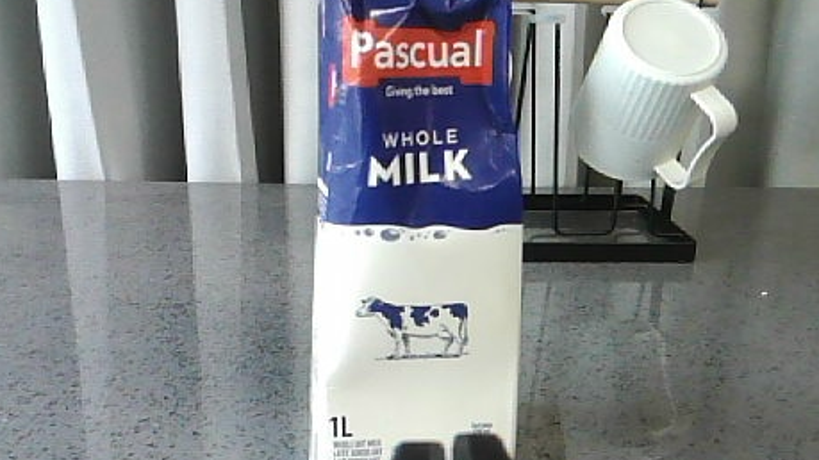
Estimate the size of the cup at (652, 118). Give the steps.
True size ≈ 11.7 cm
Endpoints: (626, 180), (700, 10)
Size in pixels = sqrt((700 - 626)^2 + (180 - 10)^2) = 185 px
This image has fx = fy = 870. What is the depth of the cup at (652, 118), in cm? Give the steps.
Depth = focal length * true size / size in pixels = 870 * 11.7 / 185 = 55.0 cm
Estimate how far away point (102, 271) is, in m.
0.551
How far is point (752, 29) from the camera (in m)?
0.780
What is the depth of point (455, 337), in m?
0.306
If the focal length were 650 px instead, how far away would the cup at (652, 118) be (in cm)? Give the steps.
Depth = focal length * true size / size in pixels = 650 * 11.7 / 185 = 41.1 cm
